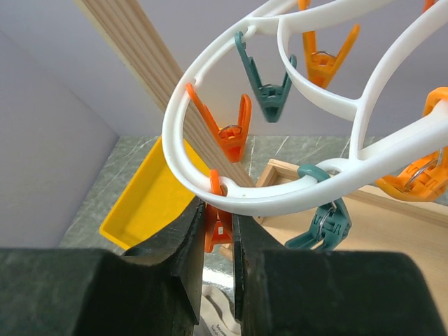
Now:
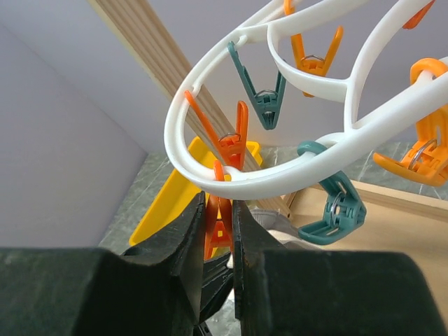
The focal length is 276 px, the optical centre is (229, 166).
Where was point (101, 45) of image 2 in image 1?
[66, 17]
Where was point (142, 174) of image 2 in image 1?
[113, 158]
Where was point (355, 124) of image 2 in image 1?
[361, 153]
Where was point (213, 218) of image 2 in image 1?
on the gripper
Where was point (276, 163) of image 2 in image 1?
[253, 152]
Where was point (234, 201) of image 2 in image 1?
moved
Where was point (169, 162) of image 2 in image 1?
[142, 146]
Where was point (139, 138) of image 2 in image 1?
[110, 120]
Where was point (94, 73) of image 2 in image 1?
[59, 48]
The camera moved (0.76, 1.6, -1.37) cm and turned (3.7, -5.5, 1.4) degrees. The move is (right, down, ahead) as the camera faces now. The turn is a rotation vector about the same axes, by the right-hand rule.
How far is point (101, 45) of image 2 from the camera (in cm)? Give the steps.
In image 1: (66, 17)
Lens distortion: small
Without the rotation = (66, 17) rotated by (-3.7, 5.5, -1.4) degrees = (101, 49)
Disparity in y = 49 - 45 = 4 px, too small to triangulate
Depth by eye ~ 66.0 cm
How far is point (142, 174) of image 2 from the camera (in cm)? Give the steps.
In image 1: (113, 158)
Lens distortion: small
Without the rotation = (113, 158) rotated by (-3.7, 5.5, -1.4) degrees = (143, 178)
Disparity in y = 178 - 174 = 4 px, too small to triangulate
Depth by eye ~ 99.1 cm
